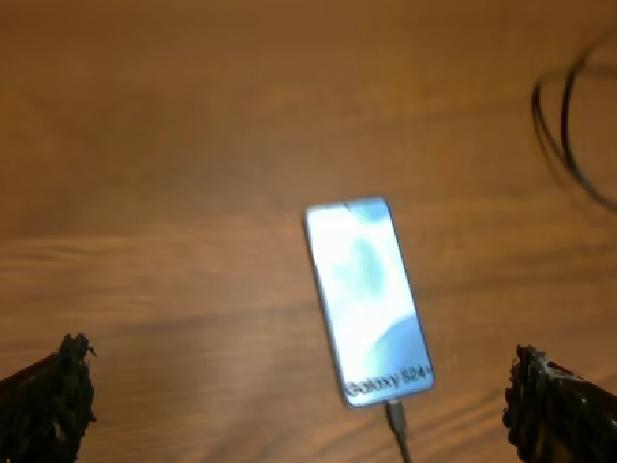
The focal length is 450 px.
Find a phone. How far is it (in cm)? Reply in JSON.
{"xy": [369, 307], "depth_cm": 35.2}
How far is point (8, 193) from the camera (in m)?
0.329
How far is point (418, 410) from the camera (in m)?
0.343
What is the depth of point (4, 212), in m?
0.324
